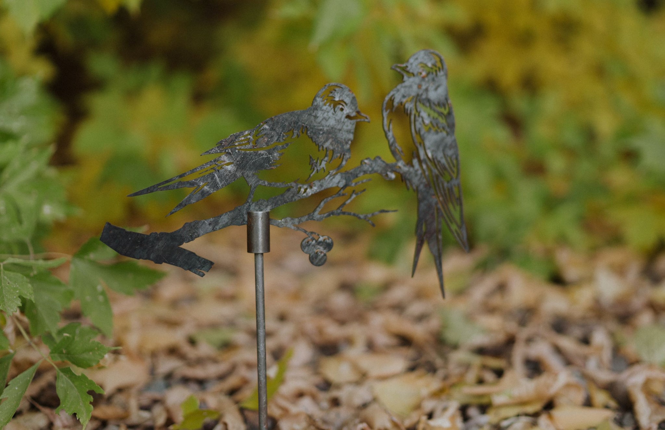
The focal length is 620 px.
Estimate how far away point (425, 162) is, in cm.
56.6
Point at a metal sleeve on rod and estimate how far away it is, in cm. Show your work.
Pixel: (258, 232)
Edges: (258, 212), (258, 253)
Size in the image = 253 - 212 = 41 px
Actual size ~ 3.4 cm
Depth = focal length * actual size / size in the image = 620 * 3.4 / 41 = 51.4 cm
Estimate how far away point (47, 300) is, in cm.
52.3
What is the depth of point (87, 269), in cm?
55.3
